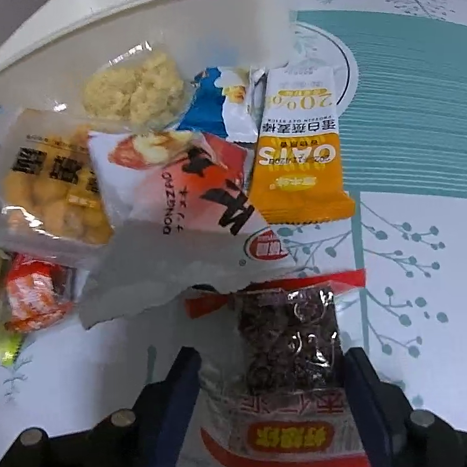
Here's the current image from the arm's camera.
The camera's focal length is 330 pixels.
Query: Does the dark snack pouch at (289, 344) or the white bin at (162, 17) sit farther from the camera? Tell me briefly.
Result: Farther: the white bin
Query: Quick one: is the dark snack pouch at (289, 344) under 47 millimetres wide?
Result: Yes
